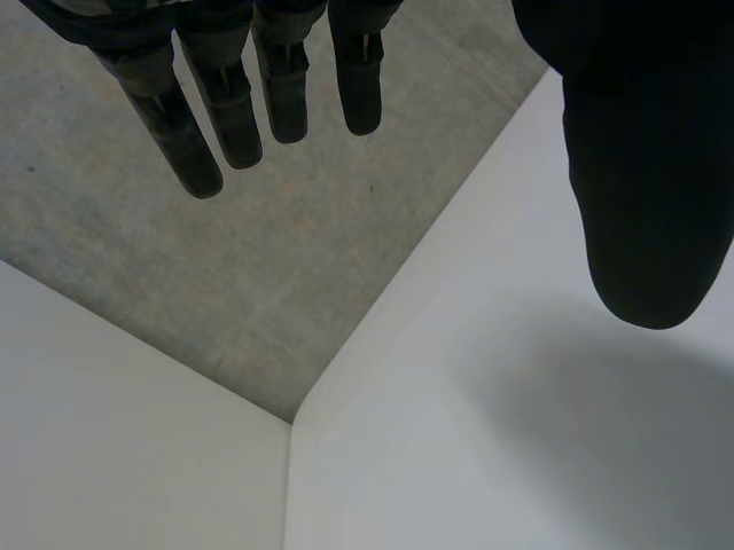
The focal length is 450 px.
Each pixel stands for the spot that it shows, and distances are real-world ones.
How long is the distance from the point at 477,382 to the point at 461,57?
454 millimetres

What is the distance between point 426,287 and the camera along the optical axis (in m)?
0.541

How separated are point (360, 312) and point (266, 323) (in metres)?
0.138

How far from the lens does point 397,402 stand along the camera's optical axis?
42.5cm

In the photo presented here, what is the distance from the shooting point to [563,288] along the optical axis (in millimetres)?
332

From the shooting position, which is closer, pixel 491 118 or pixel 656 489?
pixel 656 489

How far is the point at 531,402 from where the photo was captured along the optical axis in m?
0.287

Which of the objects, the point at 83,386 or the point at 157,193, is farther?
the point at 157,193

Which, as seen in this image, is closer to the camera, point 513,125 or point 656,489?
point 656,489

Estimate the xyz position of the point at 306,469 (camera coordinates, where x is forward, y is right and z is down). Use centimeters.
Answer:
(51.8, -7.1, 22.0)

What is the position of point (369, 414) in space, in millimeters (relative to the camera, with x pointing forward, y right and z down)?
(460, 2, 138)

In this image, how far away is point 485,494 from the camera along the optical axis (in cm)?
26.4

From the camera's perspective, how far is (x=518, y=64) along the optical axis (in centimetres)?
60.9

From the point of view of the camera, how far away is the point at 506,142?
587mm

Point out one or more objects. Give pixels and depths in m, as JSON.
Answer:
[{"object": "wall", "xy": [212, 430], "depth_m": 0.554}, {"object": "table", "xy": [459, 460], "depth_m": 0.302}]

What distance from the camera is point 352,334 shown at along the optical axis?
66.9 centimetres

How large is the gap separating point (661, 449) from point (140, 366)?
56.7 centimetres

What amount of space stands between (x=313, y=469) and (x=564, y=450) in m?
0.330
